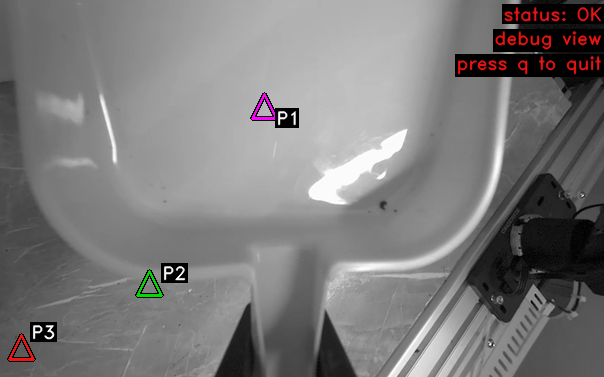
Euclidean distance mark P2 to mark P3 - 4 inches
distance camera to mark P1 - 3 inches
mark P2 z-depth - 9 inches
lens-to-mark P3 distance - 8 inches
